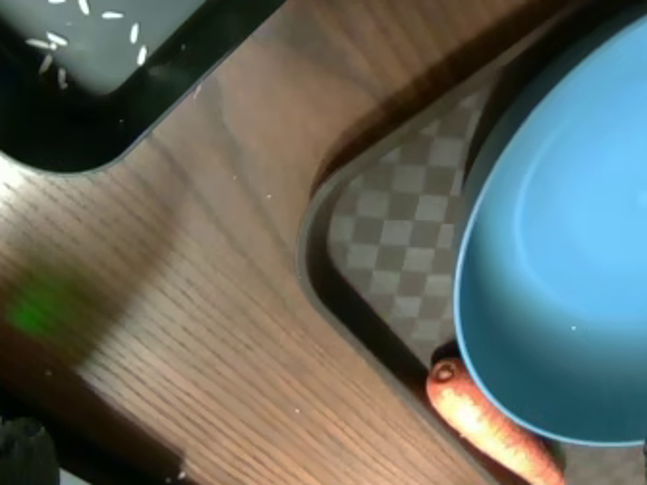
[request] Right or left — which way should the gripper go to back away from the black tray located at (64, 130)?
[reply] right
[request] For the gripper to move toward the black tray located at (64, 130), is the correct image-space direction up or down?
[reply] up
